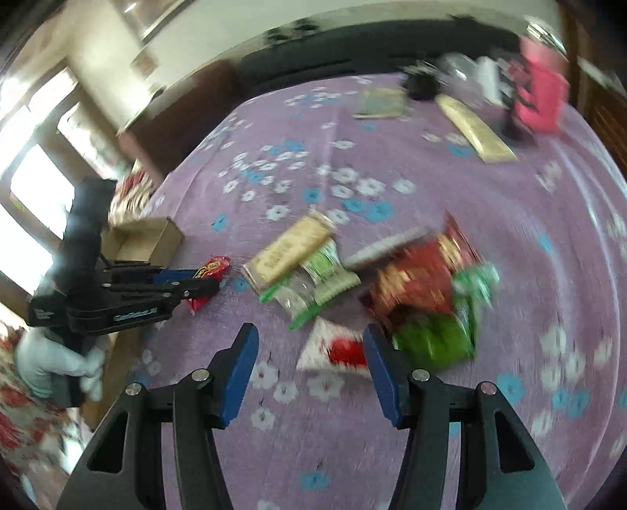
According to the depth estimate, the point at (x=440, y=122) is 248mm from the camera.
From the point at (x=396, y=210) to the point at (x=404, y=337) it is 119mm.
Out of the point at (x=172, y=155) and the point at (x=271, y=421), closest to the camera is the point at (x=271, y=421).
